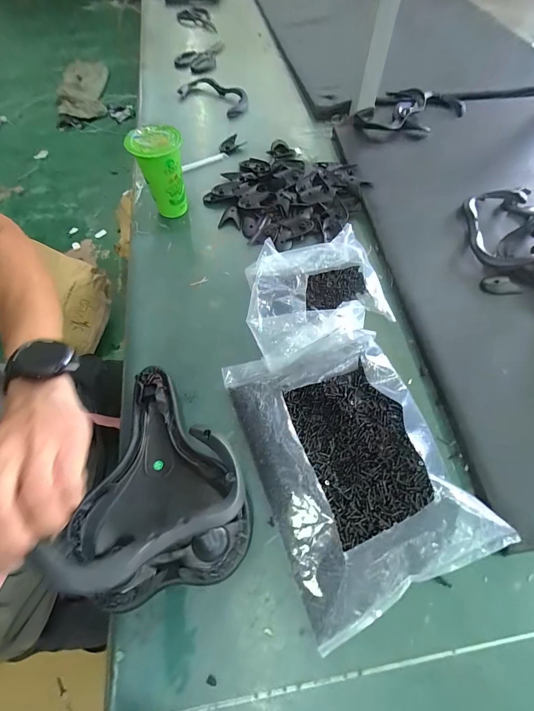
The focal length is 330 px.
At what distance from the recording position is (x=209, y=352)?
0.48 metres

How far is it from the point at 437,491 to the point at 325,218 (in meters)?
0.48

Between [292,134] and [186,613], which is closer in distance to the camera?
[186,613]

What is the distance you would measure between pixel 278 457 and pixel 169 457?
0.13 metres

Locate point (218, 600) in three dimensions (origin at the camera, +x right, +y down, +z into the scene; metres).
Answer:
(-0.051, 0.256, 0.342)

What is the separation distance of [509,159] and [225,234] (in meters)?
0.63

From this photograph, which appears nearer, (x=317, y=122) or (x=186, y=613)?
(x=186, y=613)

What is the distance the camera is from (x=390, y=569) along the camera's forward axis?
0.34 metres

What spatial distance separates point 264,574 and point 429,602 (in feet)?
0.57

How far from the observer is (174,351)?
1.612 ft

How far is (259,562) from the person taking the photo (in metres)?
0.35

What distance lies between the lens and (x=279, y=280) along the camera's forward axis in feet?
1.68

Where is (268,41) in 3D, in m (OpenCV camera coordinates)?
(0.005, -0.916, 0.952)

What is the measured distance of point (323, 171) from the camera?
2.124 ft

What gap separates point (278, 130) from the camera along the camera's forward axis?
0.81 m

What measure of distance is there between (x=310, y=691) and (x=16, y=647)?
1.084ft

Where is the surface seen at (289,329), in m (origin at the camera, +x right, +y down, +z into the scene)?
(0.032, -0.037, 0.471)

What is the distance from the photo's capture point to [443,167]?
71.5 centimetres

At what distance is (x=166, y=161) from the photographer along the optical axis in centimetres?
51.5

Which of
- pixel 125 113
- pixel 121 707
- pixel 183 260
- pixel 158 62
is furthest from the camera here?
pixel 125 113

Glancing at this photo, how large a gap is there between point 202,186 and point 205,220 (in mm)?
87

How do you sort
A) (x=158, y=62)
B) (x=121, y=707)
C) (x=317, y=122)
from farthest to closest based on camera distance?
1. (x=158, y=62)
2. (x=317, y=122)
3. (x=121, y=707)

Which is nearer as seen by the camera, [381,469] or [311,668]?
[311,668]
